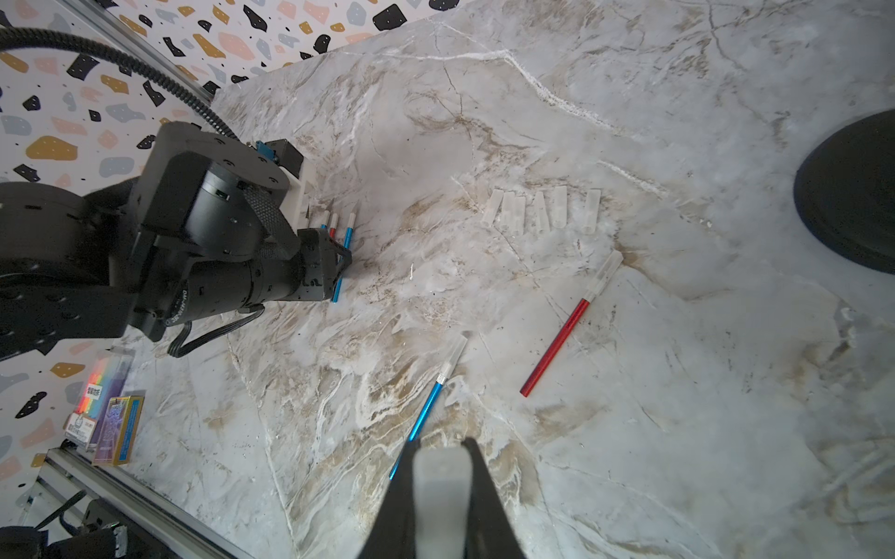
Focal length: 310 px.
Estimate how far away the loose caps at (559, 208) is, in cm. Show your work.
Physical size ≈ 4.1 cm
Endpoints: (559, 186), (559, 228)
Apparent size = 228 - 186 = 42 px
Distance from the camera = focal length · physical size / apparent size = 310 · 4.1 / 42 = 30.3 cm
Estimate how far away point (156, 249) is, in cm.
19.2
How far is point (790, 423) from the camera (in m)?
0.205
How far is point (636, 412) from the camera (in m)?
0.240
